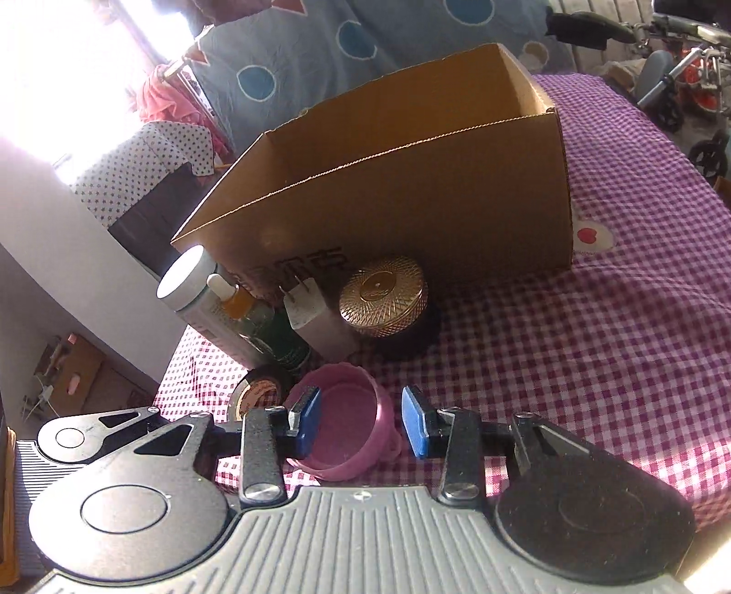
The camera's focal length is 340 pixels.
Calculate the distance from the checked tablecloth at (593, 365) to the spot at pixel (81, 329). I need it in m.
1.10 m
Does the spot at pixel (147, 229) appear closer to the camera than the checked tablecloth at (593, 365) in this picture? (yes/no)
No
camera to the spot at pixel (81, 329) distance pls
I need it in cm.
74 cm
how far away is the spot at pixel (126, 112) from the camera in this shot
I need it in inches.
53 in
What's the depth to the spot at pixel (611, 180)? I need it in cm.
22 cm
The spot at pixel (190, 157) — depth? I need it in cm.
113 cm
